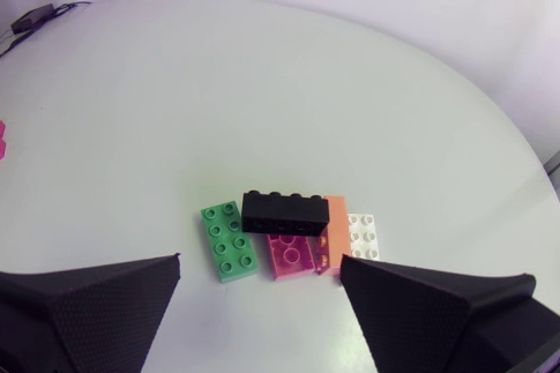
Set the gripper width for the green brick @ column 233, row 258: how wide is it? 3.0 cm
